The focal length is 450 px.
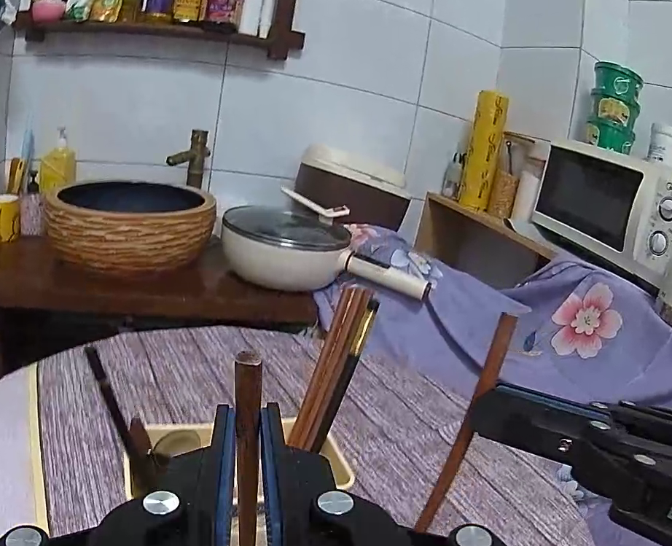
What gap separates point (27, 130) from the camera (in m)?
0.949

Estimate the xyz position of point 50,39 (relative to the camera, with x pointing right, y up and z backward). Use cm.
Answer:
(-71.4, 64.6, -88.8)

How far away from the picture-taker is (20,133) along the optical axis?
0.945 m

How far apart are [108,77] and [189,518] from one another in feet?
3.989

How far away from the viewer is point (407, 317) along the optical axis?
36.19 inches

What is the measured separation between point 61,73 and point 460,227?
1313mm

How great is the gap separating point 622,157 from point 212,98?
1044 millimetres

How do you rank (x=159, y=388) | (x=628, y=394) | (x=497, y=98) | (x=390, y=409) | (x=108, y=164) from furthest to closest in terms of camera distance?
1. (x=497, y=98)
2. (x=108, y=164)
3. (x=628, y=394)
4. (x=390, y=409)
5. (x=159, y=388)

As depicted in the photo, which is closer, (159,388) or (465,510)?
(465,510)

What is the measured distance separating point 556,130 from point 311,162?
2.397 feet

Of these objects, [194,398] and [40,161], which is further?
[40,161]

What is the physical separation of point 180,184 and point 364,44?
2.224ft

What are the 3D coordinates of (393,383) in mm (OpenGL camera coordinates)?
(94, -170, -685)

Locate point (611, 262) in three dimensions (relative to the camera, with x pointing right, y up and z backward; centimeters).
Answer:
(63.9, 3.5, -88.8)

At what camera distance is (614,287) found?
0.793m

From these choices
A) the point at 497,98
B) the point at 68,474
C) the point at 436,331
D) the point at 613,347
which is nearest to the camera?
the point at 68,474

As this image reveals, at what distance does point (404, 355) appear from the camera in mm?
899

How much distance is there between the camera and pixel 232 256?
2.994 feet

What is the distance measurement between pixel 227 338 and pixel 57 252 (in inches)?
17.34

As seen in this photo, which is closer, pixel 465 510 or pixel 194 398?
pixel 465 510

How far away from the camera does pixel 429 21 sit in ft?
4.066

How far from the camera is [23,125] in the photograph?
94.0 centimetres

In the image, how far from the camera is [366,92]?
4.133 feet
